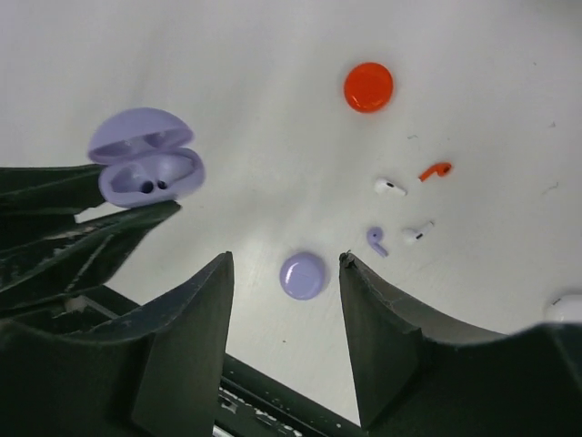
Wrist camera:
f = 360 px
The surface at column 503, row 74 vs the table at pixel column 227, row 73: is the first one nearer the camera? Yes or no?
Yes.

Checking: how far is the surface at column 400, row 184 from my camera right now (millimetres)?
364

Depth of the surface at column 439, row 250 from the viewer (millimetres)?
358

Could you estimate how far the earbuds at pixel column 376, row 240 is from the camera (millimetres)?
370

